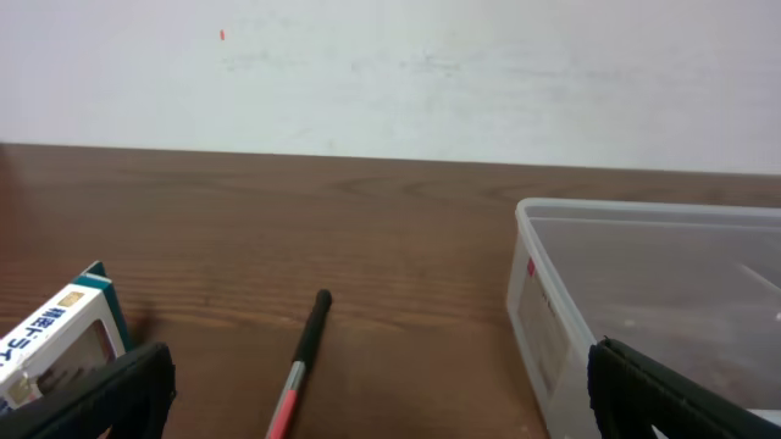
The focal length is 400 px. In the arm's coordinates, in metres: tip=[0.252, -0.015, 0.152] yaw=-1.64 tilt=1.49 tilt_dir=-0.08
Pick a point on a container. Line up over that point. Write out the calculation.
Container: pixel (643, 273)
Spot straight below the gripper: below the image
Error right in the image ≈ 0.241 m
Error up in the image ≈ 0.220 m
Image right, in the arm's axes = (cos(yaw), sin(yaw)) = (cos(-1.64), sin(-1.64)) = (-0.069, -0.998)
Image up, in the arm's axes = (-sin(yaw), cos(yaw)) = (0.998, -0.069)
Move = error right × image right + error up × image up = 0.241 × (-0.069, -0.998) + 0.220 × (0.998, -0.069) = (0.203, -0.256) m
Target = tip + move = (0.252, -0.015) + (0.203, -0.256) = (0.455, -0.271) m
Length of the move = √(0.203² + (-0.256)²) = 0.327 m
Lined up before the move (within 0.02 m)? 0.327 ≥ 0.02, so no
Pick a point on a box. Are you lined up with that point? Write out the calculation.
Box: pixel (68, 339)
Spot straight below the gripper: below the image
Error right in the image ≈ -0.169 m
Error up in the image ≈ 0.085 m
Image right, in the arm's axes = (cos(yaw), sin(yaw)) = (cos(-1.64), sin(-1.64)) = (-0.069, -0.998)
Image up, in the arm's axes = (-sin(yaw), cos(yaw)) = (0.998, -0.069)
Move = error right × image right + error up × image up = -0.169 × (-0.069, -0.998) + 0.085 × (0.998, -0.069) = (0.096, 0.163) m
Target = tip + move = (0.252, -0.015) + (0.096, 0.163) = (0.348, 0.148) m
Length of the move = √(0.096² + 0.163²) = 0.189 m
Lined up (within 0.02 m)? 0.189 ≥ 0.02, so no
